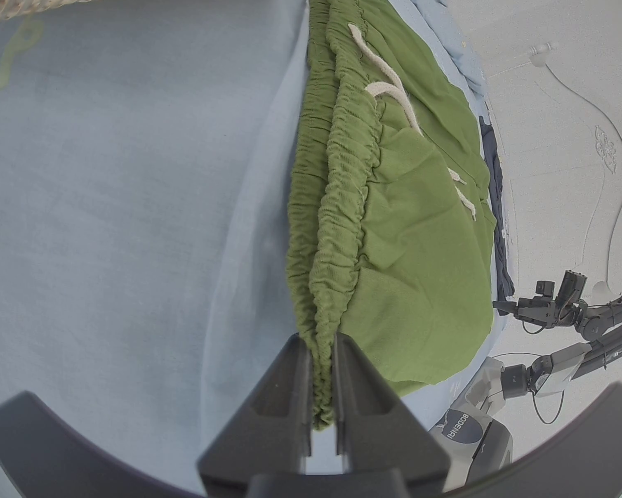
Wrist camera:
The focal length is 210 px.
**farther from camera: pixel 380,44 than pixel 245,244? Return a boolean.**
true

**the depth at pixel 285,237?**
roughly 9.9 cm

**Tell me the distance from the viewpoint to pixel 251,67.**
roughly 8.4 cm

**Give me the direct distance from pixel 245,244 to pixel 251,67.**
roughly 9.0 cm

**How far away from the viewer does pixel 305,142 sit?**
roughly 9.5 cm

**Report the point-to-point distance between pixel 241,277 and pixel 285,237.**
roughly 2.7 cm

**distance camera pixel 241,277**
roughly 8.6 cm

